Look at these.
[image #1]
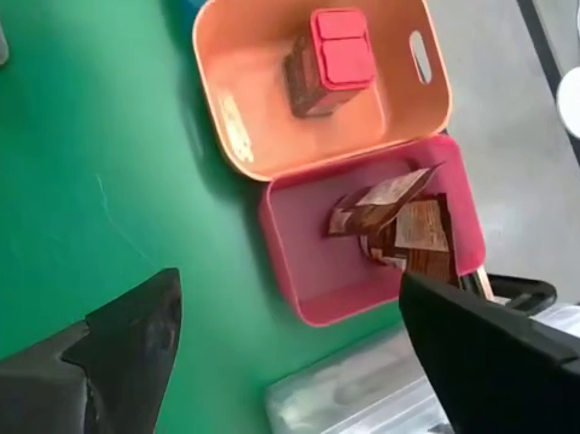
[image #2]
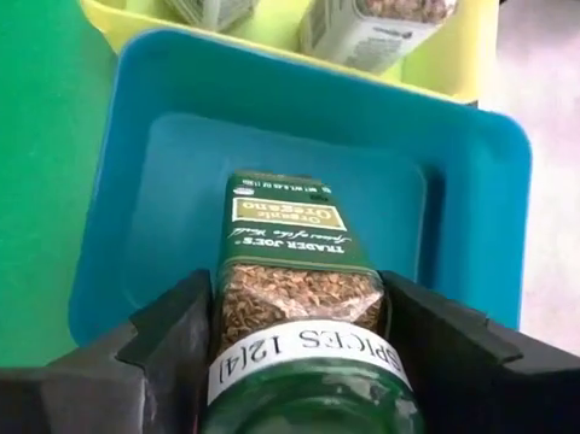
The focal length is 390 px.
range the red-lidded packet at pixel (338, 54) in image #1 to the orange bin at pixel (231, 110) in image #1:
11.0 cm
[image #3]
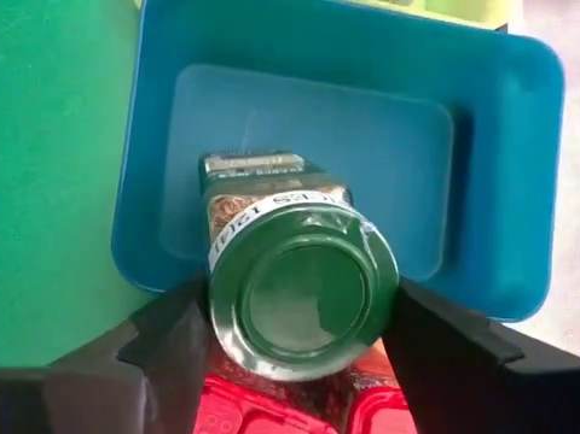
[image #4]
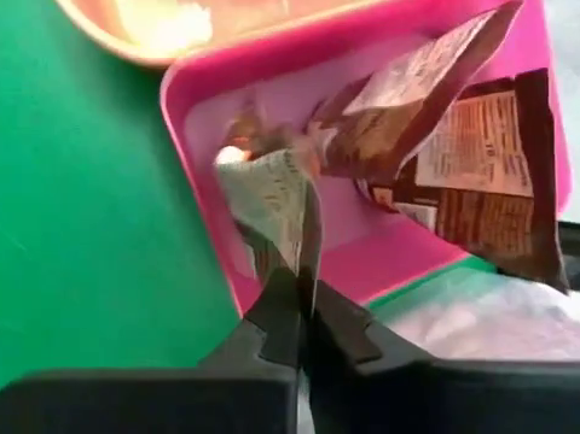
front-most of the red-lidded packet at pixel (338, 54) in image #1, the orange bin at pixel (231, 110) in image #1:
the red-lidded packet
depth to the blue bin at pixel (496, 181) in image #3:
21.2 cm
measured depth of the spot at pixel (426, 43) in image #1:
35.3 cm
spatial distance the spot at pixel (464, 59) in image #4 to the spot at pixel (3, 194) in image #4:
22.3 cm
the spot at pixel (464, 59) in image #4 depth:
12.1 cm
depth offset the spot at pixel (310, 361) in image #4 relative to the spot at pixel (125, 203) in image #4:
-13.7 cm
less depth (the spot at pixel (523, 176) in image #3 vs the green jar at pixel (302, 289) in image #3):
the green jar at pixel (302, 289) in image #3
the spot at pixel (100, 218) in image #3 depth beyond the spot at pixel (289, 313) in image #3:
10.9 cm
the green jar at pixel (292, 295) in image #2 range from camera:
8.2 cm
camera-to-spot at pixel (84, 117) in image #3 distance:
19.9 cm
